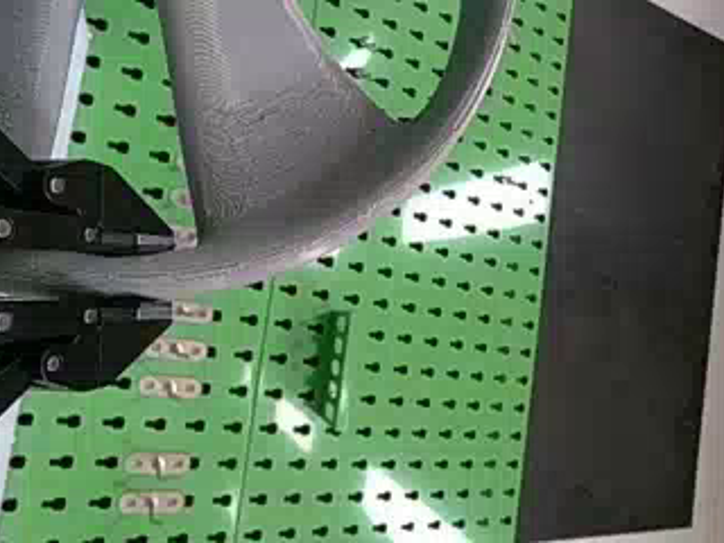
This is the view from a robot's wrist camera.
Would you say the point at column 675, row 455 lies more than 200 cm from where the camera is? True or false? False.
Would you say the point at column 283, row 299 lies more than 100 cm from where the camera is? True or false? False.
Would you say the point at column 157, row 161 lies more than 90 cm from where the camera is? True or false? False.
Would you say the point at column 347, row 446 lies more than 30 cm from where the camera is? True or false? True.
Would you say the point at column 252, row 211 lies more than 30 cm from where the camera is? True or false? False.
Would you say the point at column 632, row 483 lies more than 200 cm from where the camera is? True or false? False.
